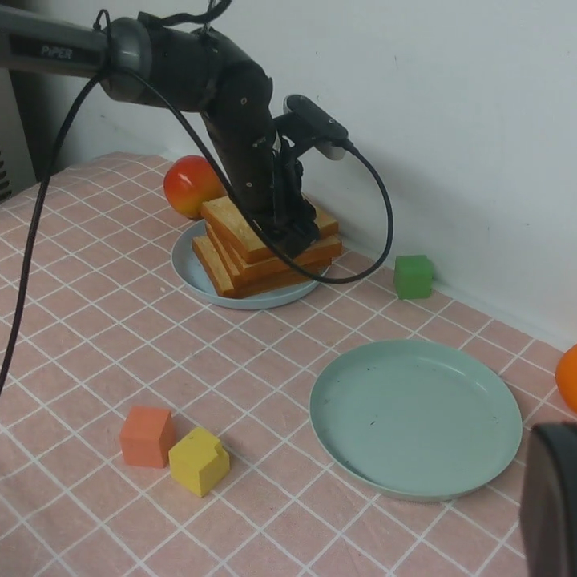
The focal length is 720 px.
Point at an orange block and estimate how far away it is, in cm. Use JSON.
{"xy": [146, 433], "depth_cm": 60.9}
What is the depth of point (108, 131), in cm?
116.5
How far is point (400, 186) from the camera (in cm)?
80.7
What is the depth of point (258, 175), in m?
0.66
